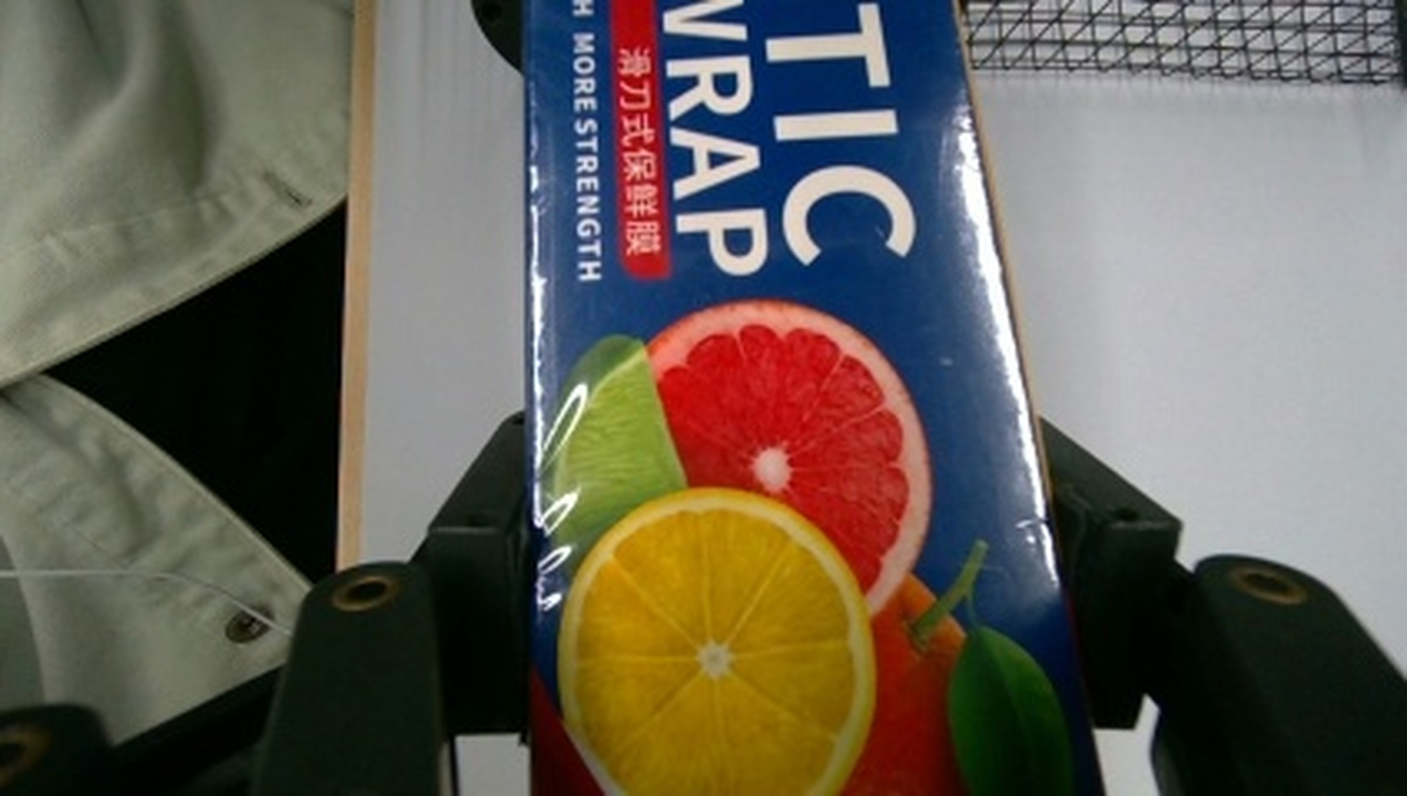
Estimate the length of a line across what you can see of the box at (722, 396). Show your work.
Actual size ≈ 5.3 cm
Edge pixels: (532, 398), (1026, 394)
Size in pixels = √((1026 − 532)² + (398 − 394)²) = 494 px
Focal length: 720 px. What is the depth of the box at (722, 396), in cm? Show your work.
Distance = focal length × actual size / size in pixels = 720 × 5.3 / 494 = 7.7 cm
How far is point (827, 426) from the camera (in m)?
0.076
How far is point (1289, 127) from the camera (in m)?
0.295
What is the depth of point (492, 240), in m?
0.276
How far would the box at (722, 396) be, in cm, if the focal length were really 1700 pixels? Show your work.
Distance = focal length × actual size / size in pixels = 1700 × 5.3 / 494 = 18.2 cm
